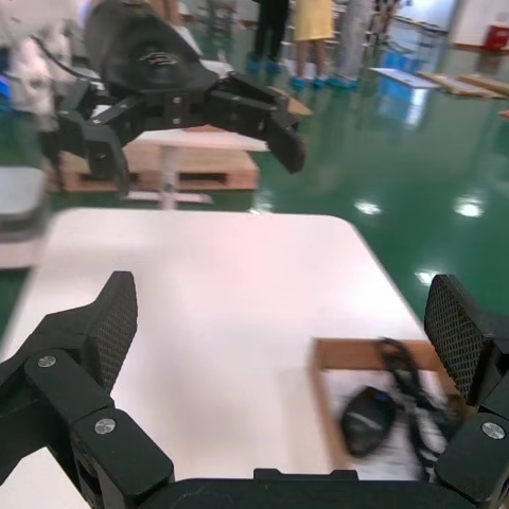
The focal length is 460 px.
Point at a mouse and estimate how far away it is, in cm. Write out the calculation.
Position in the image: (366, 419)
Endpoints: (342, 409), (388, 435)
Apparent size = sqrt((388 - 342)^2 + (435 - 409)^2) = 53 px
Physical size ≈ 5.5 cm
Depth = focal length * physical size / apparent size = 460 * 5.5 / 53 = 47.7 cm
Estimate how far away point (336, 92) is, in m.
4.407
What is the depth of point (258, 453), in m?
0.490
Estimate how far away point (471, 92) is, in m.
4.553
